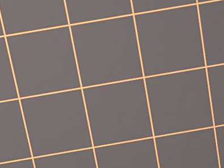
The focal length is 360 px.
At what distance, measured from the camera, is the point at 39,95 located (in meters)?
0.258

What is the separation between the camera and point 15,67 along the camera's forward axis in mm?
255

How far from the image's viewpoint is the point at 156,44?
248 millimetres

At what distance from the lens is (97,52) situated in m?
0.251

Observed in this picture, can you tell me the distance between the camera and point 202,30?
0.245 m

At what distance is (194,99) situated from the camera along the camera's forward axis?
25.4cm

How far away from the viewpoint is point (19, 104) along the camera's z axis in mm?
260

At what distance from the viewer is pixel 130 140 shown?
0.858 ft
